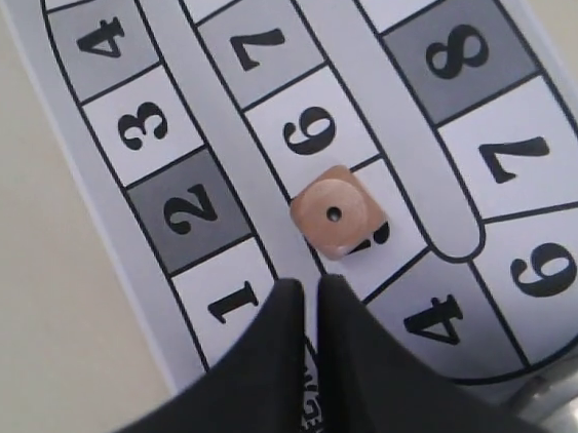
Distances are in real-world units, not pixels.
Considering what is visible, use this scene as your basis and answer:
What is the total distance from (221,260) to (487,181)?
11.9 centimetres

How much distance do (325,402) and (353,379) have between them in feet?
0.11

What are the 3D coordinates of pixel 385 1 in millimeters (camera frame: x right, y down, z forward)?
(41, -92, 215)

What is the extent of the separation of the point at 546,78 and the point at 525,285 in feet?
0.27

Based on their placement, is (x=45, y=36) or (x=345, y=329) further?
(x=45, y=36)

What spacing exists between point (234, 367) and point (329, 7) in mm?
184

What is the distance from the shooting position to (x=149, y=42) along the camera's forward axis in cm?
23.8

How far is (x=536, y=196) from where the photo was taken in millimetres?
202

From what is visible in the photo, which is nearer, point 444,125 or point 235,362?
point 235,362

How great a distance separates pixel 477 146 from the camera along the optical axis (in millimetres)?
207

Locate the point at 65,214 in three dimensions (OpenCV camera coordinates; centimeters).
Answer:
(-10.8, -0.1, 24.7)

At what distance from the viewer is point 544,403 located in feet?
0.53

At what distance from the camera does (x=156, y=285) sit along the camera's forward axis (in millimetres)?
237

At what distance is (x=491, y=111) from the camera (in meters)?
0.20

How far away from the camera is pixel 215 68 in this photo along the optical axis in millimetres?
232

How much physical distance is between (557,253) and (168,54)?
18.9 centimetres

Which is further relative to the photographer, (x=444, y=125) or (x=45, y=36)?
(x=45, y=36)

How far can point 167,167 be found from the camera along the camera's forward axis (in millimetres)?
236

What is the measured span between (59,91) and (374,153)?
0.512 feet

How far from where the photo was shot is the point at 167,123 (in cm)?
23.6

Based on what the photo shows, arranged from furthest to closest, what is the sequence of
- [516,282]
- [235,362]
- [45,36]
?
1. [45,36]
2. [516,282]
3. [235,362]

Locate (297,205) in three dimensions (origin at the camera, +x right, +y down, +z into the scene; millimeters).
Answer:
(3, -4, 194)

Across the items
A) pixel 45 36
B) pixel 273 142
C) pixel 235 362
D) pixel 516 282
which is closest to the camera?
pixel 235 362
